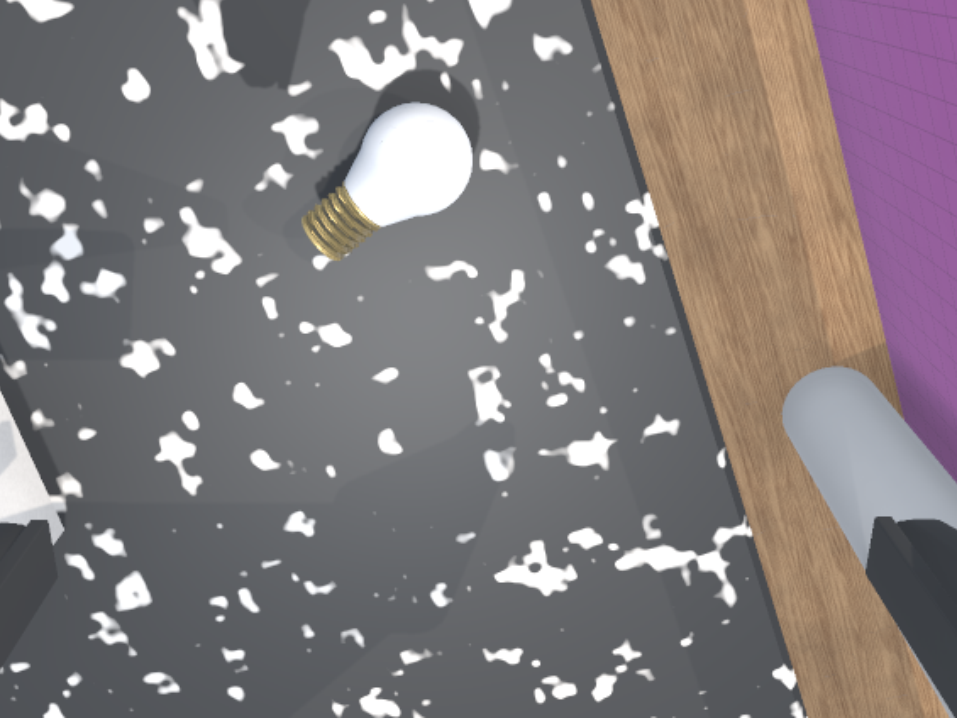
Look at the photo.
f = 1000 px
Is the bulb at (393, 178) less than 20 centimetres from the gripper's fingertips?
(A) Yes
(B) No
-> A
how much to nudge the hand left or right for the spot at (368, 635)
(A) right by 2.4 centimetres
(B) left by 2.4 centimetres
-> B
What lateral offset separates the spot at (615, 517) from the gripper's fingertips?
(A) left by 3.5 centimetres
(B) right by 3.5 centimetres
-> B
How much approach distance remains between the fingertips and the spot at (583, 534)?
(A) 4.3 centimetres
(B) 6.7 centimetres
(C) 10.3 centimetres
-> C
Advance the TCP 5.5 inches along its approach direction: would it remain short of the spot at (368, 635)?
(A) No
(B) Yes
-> A
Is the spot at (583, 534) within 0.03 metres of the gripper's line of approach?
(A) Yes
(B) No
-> B
